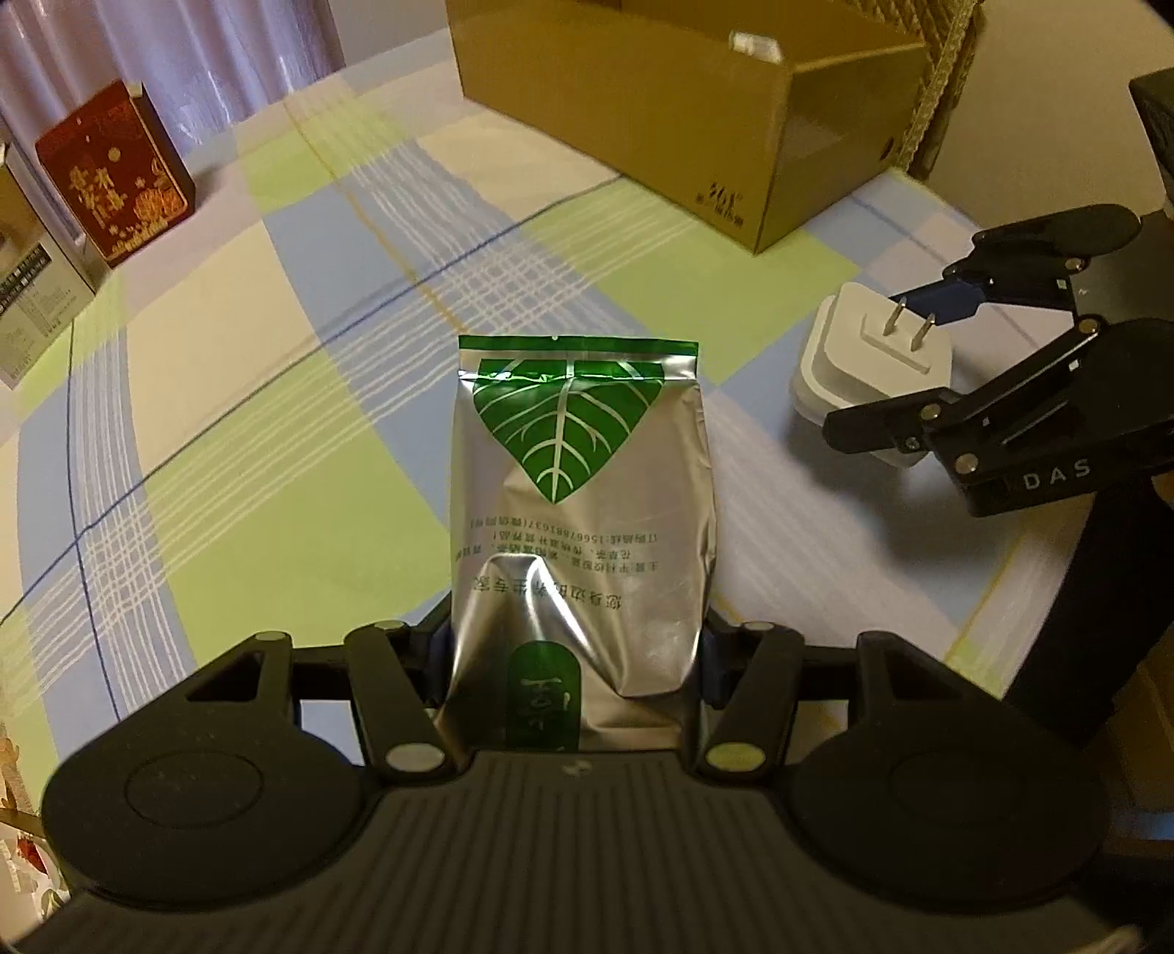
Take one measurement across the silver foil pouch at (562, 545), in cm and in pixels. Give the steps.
Real size: about 6.4 cm
Endpoints: (452, 540), (714, 554)
Apparent size = sqrt((714 - 452)^2 + (554 - 540)^2) = 262 px
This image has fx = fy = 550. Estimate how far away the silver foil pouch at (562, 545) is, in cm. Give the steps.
Depth = focal length * real size / apparent size = 550 * 6.4 / 262 = 13.4 cm
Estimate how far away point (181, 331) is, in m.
0.310
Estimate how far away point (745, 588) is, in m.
0.218
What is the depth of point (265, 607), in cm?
22.3
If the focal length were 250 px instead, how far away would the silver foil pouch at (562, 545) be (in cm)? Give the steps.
Depth = focal length * real size / apparent size = 250 * 6.4 / 262 = 6.1 cm
